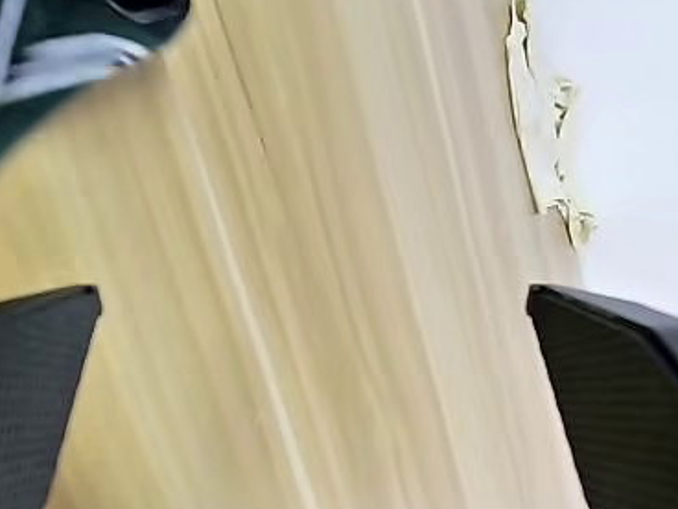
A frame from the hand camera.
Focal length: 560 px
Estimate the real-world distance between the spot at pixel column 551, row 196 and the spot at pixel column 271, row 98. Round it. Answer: About 0.52m.
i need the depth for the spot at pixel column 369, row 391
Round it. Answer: Its depth is about 0.27m.
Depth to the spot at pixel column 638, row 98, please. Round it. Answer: It's roughly 0.65m from the lens.
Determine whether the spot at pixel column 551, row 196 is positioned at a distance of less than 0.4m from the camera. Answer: No
